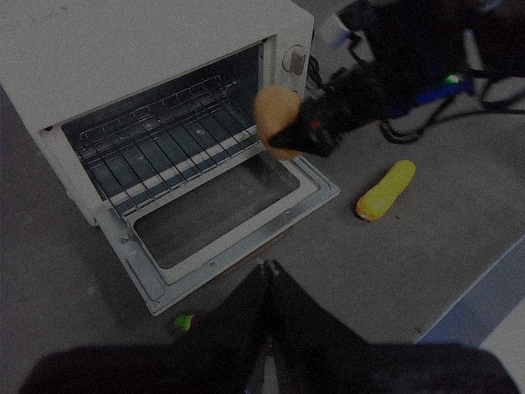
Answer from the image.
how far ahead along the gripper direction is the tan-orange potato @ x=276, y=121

30.6 cm

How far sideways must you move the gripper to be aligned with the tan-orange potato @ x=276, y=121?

0.8 cm right

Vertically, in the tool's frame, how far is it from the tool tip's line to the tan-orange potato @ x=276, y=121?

0.7 cm up

